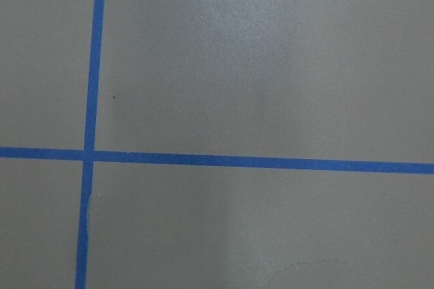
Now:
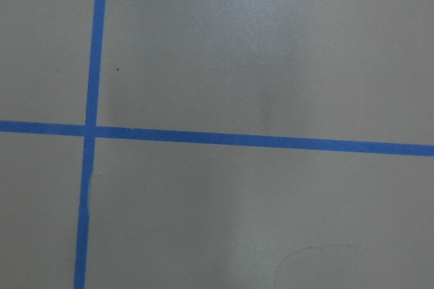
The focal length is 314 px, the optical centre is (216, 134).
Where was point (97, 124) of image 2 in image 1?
[95, 149]
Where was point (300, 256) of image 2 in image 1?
[290, 272]
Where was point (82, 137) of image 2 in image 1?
[81, 161]
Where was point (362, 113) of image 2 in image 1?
[346, 133]
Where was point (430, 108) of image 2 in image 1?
[410, 127]
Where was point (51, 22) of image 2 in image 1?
[51, 53]
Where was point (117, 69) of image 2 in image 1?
[113, 97]
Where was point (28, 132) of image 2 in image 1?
[30, 158]
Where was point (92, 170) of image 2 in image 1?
[90, 192]
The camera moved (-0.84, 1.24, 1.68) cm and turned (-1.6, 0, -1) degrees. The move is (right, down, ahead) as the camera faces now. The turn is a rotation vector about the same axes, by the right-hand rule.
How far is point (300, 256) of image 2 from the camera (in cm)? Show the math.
In image 1: (290, 272)
Lens distortion: small
Corrected for the turn = (290, 272) rotated by (1.6, 0, 1) degrees = (287, 263)
Shift in x = 287 − 300 = -13 px
Pixels from centre = 287 − 216 = 71 px
Depth = (focal length × move right − pixels from centre × move ahead) / shift = (314 × (-0.84) − 71 × 1.68) / (-13) = (-263.76 − 119.28) / (-13) = -383.04 / (-13) = 29.5 cm
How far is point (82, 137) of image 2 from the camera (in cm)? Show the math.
In image 1: (81, 161)
Lens distortion: small
Corrected for the turn = (81, 161) rotated by (1.6, 0, 1) degrees = (81, 150)
Shift in y = 150 − 137 = 13 px
Pixels from centre = 150 − 134 = 16 px
Depth = (focal length × move down − pixels from centre × move ahead) / shift = (314 × 1.24 − 16 × 1.68) / 13 = (389.36 − 26.88) / 13 = 362.48 / 13 = 27.9 cm
